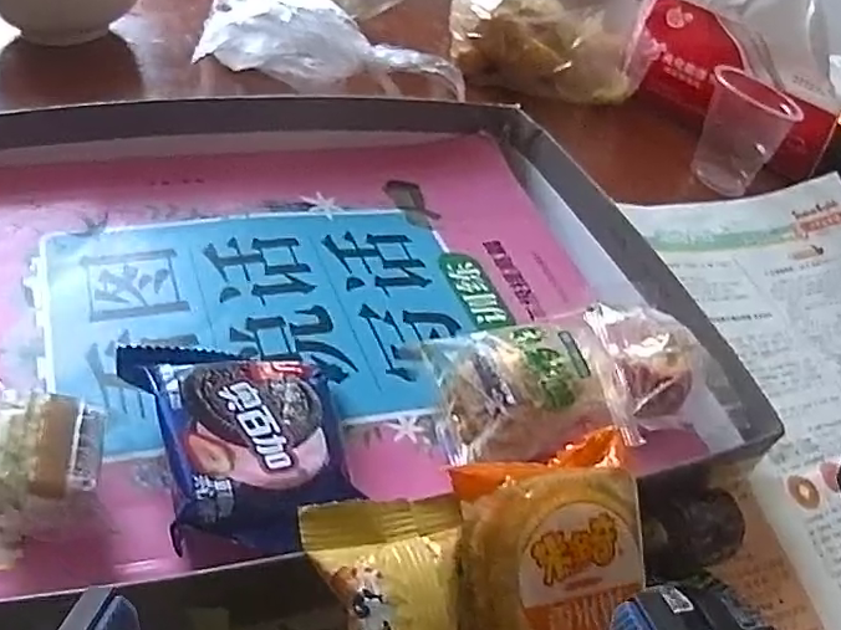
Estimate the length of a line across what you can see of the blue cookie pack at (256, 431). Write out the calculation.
Physical span: about 5.0 cm
Endpoints: (166, 462), (333, 406)
Span in pixels = sqrt((333 - 166)^2 + (462 - 406)^2) = 176 px
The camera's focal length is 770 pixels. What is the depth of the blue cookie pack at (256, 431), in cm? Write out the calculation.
Distance from the camera = focal length * physical span / span in pixels = 770 * 5.0 / 176 = 21.9 cm
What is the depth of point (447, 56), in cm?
53.1
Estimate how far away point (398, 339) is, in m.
0.28
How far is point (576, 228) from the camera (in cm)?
35.0
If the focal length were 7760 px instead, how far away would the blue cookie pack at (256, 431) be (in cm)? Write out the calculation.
Distance from the camera = focal length * physical span / span in pixels = 7760 * 5.0 / 176 = 220.5 cm
